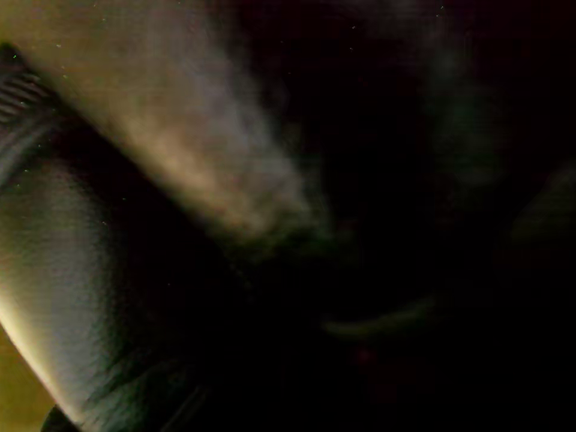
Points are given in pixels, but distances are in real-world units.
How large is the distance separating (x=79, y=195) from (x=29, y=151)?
0.052 ft

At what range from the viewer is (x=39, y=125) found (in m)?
0.062

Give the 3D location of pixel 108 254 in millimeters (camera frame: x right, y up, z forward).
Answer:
(-33, -7, 58)

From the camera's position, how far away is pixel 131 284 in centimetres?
5.7

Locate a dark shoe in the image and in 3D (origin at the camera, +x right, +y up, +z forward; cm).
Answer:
(33, 252), at (-4.9, -0.7, 5.8)

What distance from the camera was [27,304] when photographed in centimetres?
5.8

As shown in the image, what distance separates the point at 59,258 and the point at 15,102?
0.114 feet

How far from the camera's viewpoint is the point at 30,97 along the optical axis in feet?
0.204

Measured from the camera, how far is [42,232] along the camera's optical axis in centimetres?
5.8

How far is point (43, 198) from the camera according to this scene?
60 millimetres

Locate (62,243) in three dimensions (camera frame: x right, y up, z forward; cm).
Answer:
(-4.3, -0.5, 5.8)

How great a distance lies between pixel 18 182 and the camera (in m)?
0.061

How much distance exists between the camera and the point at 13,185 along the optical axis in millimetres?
61

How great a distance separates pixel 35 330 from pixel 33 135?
0.039 m
